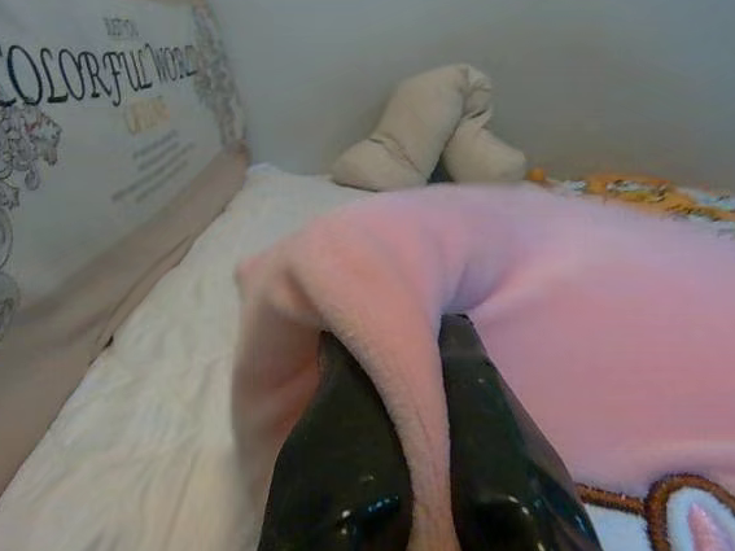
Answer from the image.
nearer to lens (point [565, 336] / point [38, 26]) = point [565, 336]
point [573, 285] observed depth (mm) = 117
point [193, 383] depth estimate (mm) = 541
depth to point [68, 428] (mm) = 468
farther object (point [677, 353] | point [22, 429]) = point [22, 429]
